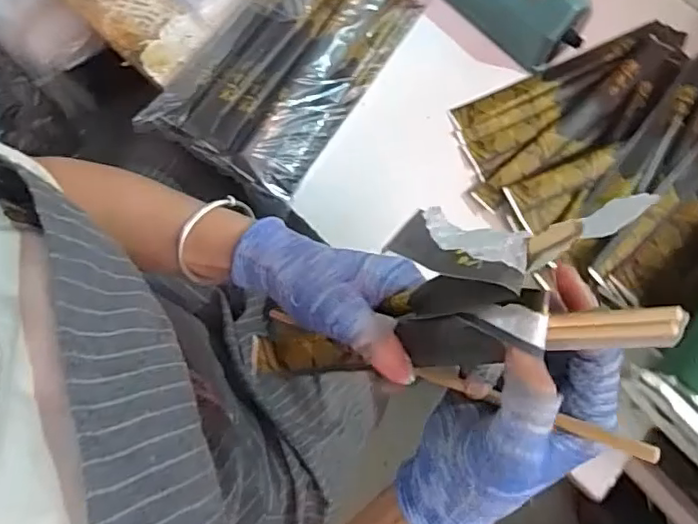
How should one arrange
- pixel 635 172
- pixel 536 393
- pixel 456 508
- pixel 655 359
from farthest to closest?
1. pixel 635 172
2. pixel 655 359
3. pixel 456 508
4. pixel 536 393

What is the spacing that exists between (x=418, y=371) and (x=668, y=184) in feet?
1.147

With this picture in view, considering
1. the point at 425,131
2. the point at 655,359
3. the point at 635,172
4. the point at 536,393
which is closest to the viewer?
the point at 536,393

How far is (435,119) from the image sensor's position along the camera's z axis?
0.590 m

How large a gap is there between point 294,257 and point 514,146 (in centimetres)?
32.9

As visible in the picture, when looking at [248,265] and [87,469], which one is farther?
[248,265]

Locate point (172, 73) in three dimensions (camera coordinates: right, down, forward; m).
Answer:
(-0.189, -0.205, 0.603)

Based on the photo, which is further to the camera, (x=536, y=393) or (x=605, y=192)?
(x=605, y=192)

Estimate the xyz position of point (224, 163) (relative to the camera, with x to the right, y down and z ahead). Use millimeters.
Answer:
(-118, -97, 546)

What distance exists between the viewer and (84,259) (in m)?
0.260

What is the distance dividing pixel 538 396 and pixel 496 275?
0.051 meters

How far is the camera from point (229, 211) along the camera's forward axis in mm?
374

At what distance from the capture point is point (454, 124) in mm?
587

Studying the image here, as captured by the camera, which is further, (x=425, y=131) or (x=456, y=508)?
(x=425, y=131)

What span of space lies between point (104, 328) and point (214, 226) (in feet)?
0.390

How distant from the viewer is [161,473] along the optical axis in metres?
0.248

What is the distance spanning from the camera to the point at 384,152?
596mm

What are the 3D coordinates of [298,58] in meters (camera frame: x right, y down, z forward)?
(-0.050, -0.203, 0.545)

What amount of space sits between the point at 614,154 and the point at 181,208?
1.338 ft

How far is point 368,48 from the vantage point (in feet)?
1.868

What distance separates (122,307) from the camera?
0.915 feet

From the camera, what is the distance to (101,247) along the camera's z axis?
0.278 metres

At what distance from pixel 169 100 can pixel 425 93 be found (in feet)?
0.861
